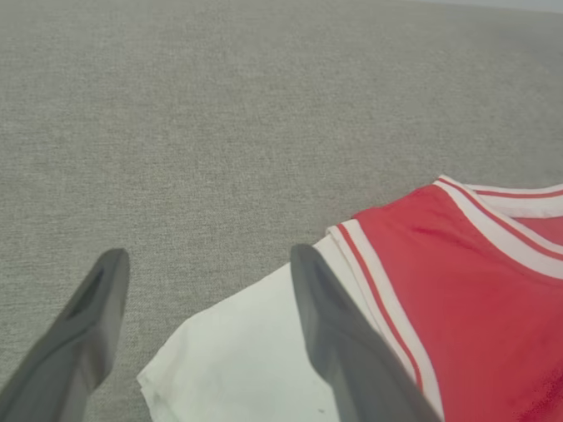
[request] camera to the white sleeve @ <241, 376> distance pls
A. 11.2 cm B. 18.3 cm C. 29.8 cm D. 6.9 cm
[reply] B
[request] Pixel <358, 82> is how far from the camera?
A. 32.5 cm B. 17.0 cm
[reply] A
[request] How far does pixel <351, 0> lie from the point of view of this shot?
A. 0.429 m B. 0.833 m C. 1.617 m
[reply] A
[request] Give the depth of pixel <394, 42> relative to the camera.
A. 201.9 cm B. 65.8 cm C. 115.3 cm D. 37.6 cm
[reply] D
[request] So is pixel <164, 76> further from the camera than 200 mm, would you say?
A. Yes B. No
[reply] A
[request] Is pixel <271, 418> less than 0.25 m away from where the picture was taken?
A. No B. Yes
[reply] B
